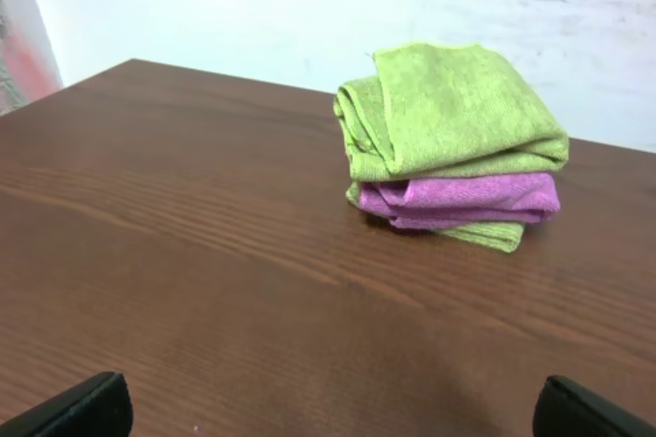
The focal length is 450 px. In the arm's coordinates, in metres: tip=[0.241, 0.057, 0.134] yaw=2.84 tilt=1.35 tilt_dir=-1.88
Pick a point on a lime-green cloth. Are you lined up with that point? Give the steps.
Lime-green cloth: at (496, 234)
Where the gripper would land if lowered vertically: below the picture
Error right in the picture ≈ 0.144 m
Error up in the picture ≈ 0.232 m
Picture right, in the arm's axes = (cos(yaw), sin(yaw)) = (cos(2.84), sin(2.84)) = (-0.955, 0.297)
Picture up, in the arm's axes = (-sin(yaw), cos(yaw)) = (-0.297, -0.955)
Move = error right * picture right + error up * picture up = 0.144 * (-0.955, 0.297) + 0.232 * (-0.297, -0.955) = (-0.206, -0.179) m
Goal = tip + move = (0.241, 0.057) + (-0.206, -0.179) = (0.035, -0.122) m
Length of the move = sqrt((-0.206)^2 + (-0.179)^2) = 0.273 m
Lined up (within 0.02 m)? 0.273 >= 0.02, so no
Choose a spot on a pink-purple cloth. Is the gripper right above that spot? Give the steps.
Pink-purple cloth: at (427, 202)
Where the gripper would land if lowered vertically: below the picture
Error right in the picture ≈ 0.076 m
Error up in the picture ≈ 0.215 m
Picture right, in the arm's axes = (cos(yaw), sin(yaw)) = (cos(2.84), sin(2.84)) = (-0.955, 0.297)
Picture up, in the arm's axes = (-sin(yaw), cos(yaw)) = (-0.297, -0.955)
Move = error right * picture right + error up * picture up = 0.076 * (-0.955, 0.297) + 0.215 * (-0.297, -0.955) = (-0.136, -0.183) m
Goal = tip + move = (0.241, 0.057) + (-0.136, -0.183) = (0.105, -0.126) m
Length of the move = sqrt((-0.136)^2 + (-0.183)^2) = 0.228 m
Lined up (within 0.02 m)? 0.228 >= 0.02, so no
